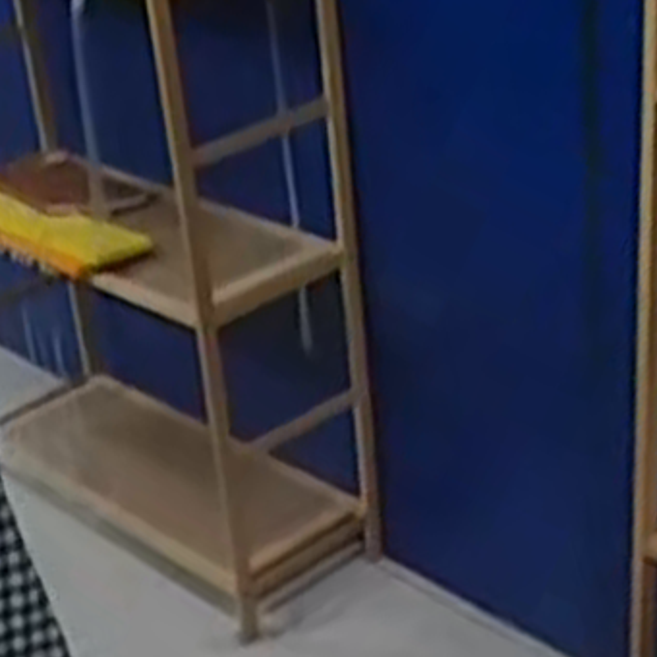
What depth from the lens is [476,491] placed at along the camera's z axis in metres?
1.64

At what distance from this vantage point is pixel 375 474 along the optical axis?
5.498ft

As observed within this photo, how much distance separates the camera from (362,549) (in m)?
1.75

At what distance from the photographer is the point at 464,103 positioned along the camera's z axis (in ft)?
4.46

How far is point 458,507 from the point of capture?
166.4cm

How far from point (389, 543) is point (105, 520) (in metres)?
0.36

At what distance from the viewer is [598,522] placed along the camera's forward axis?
157.4cm

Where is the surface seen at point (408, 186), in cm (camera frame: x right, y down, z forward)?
(7.8, -14.0, 147.9)

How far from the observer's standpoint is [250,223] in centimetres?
165.8

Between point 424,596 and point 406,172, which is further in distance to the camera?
point 424,596

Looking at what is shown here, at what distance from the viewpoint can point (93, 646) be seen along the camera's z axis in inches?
65.50

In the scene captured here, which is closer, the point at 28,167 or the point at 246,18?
the point at 246,18

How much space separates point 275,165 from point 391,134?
0.571 ft

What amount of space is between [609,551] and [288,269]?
0.46 meters

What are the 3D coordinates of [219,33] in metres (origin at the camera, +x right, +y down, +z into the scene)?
(-0.119, -0.318, 1.613)

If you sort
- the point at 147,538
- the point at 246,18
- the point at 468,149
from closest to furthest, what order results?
the point at 468,149, the point at 246,18, the point at 147,538

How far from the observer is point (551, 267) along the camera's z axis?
141.6cm

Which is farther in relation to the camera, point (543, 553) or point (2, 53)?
point (2, 53)

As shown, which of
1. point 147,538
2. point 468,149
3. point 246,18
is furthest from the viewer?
point 147,538

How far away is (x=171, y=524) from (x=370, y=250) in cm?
45.0

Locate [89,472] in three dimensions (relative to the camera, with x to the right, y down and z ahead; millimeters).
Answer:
(-302, 182, 1853)

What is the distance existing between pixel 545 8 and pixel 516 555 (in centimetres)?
66.7

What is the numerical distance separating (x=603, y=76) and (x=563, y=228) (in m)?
0.18
